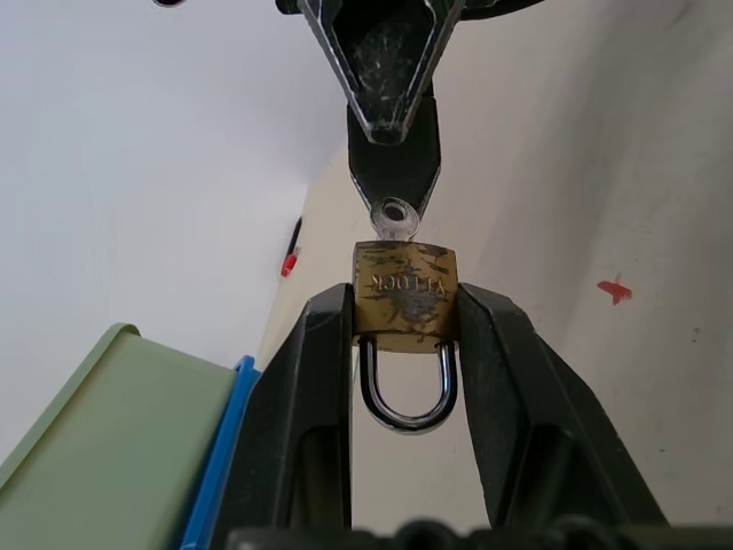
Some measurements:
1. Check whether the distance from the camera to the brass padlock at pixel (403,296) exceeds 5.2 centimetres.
Yep
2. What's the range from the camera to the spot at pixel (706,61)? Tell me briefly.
17.0 centimetres, roughly.
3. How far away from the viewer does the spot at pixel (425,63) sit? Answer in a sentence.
That's 8.1 centimetres.
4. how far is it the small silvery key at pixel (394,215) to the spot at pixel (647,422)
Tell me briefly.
Just about 10.1 centimetres.
